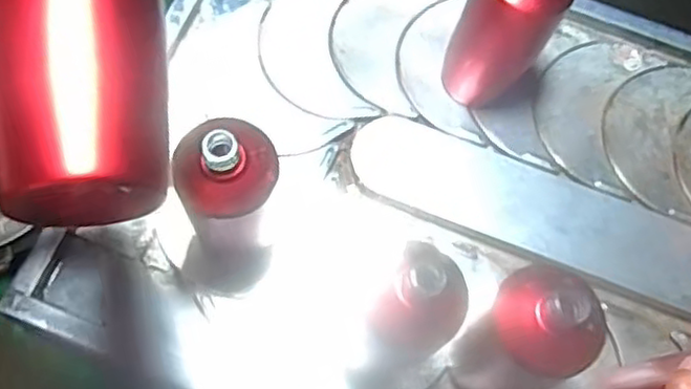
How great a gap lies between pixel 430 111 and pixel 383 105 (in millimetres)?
50

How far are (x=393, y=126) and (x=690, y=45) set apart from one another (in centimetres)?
34.4

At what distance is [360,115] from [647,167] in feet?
0.973

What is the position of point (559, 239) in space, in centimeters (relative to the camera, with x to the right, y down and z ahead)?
(20.1, 4.2, 68.6)

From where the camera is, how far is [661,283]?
68.3 cm

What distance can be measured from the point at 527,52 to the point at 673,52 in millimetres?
231

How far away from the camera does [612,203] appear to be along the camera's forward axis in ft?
2.358

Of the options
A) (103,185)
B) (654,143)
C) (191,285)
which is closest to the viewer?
(103,185)

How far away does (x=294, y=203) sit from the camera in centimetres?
71.7

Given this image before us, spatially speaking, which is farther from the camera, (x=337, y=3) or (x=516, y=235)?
(x=337, y=3)

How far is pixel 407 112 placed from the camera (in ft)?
2.458

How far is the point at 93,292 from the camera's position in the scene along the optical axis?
660 millimetres

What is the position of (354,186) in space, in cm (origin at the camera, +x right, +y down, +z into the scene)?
(0.9, -0.8, 72.2)

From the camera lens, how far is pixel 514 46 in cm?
66.1

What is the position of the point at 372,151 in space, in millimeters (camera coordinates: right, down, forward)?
(27, -43, 726)

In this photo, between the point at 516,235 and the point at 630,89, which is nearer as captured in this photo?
the point at 516,235

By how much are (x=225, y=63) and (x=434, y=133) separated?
229 millimetres

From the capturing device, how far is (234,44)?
0.762m

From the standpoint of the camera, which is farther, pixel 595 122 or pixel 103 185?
pixel 595 122

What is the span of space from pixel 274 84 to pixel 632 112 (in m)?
0.377

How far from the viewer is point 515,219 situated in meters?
0.690

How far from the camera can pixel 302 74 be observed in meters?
0.751

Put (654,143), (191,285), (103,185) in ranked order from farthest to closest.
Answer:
1. (654,143)
2. (191,285)
3. (103,185)
